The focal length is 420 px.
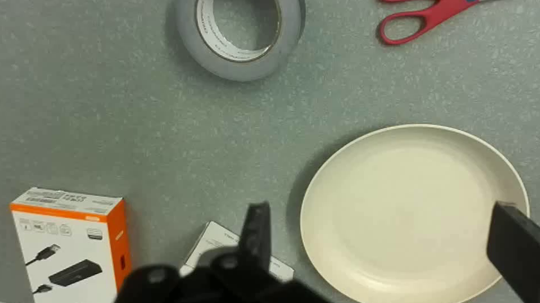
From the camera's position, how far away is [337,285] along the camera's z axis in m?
0.52

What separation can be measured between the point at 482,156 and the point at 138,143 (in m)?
0.40

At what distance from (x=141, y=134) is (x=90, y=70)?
9.0cm

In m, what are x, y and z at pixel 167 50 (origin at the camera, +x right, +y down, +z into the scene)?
(-0.111, -0.110, 0.468)

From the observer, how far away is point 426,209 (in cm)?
48.2

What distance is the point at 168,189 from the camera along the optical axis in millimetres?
548

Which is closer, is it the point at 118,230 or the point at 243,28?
the point at 243,28

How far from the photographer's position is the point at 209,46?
40.8 centimetres

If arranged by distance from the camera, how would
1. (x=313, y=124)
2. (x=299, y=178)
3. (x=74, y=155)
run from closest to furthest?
(x=313, y=124)
(x=299, y=178)
(x=74, y=155)

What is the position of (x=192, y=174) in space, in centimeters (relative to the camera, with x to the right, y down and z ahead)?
(-9.7, 3.0, 53.2)

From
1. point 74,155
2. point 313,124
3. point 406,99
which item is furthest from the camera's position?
point 74,155

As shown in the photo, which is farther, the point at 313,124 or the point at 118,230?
the point at 118,230

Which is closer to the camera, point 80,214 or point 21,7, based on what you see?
point 21,7

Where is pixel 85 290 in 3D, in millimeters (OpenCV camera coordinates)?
(-252, 192, 582)

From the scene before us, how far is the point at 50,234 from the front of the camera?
54.6 cm

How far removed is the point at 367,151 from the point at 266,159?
0.12m

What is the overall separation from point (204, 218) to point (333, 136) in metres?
0.21

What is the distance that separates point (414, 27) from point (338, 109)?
4.48 inches

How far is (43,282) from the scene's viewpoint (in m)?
0.59

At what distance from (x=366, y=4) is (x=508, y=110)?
0.612 ft

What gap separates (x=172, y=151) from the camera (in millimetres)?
522

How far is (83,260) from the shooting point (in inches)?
22.00

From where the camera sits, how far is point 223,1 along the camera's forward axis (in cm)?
43.9
